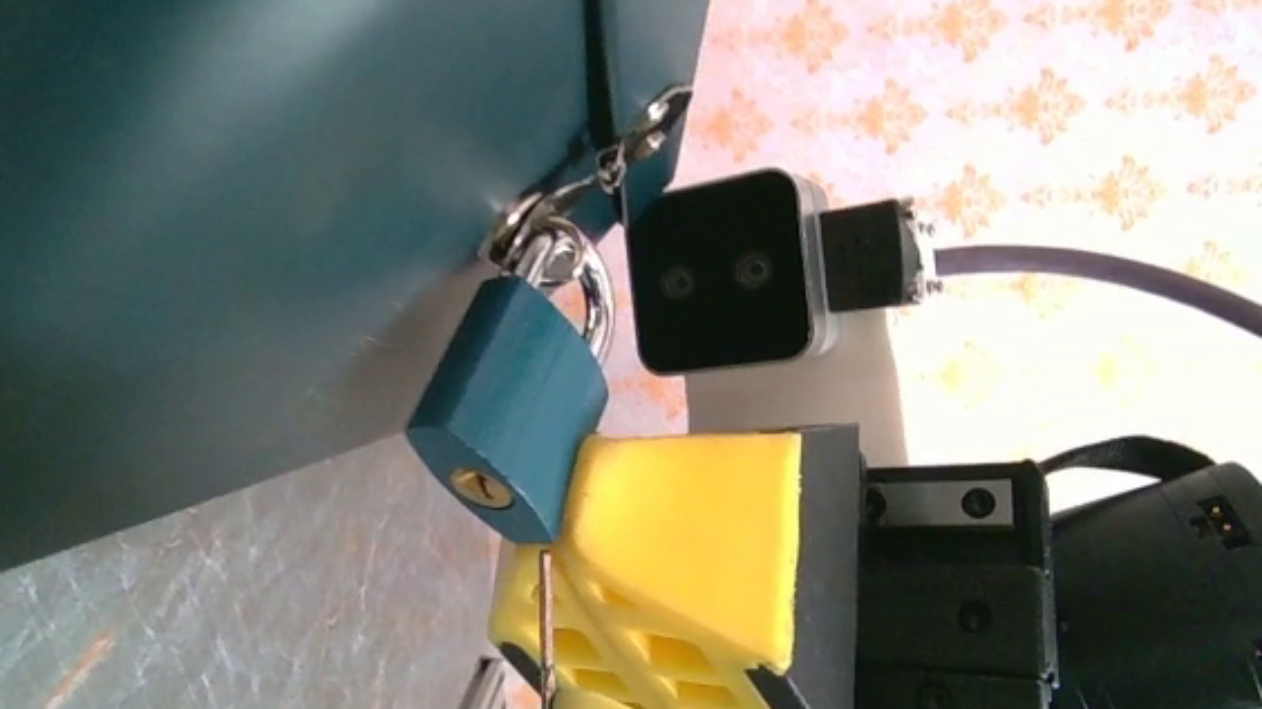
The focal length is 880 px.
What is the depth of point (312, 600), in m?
0.351
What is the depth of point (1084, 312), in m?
0.710
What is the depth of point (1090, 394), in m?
0.715
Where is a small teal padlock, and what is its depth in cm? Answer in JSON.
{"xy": [513, 399], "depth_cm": 10.1}
